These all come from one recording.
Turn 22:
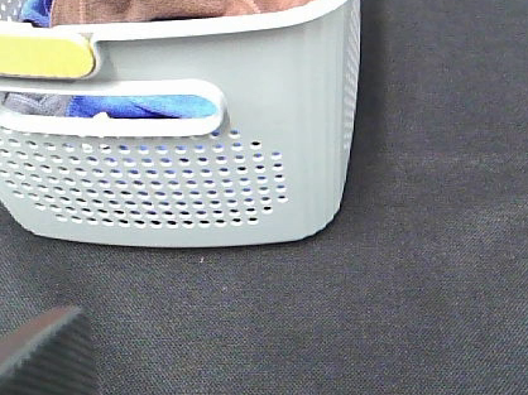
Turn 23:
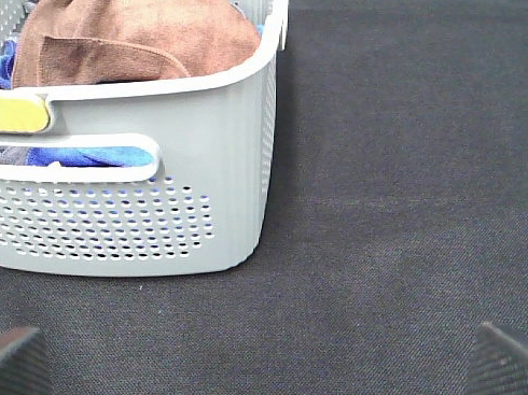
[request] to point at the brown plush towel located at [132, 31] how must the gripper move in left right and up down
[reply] left by 104 millimeters, up by 64 millimeters
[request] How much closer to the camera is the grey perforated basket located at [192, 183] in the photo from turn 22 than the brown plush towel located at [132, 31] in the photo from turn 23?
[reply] 101 millimeters
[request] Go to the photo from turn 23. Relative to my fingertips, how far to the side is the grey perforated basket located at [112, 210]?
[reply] left by 92 millimeters
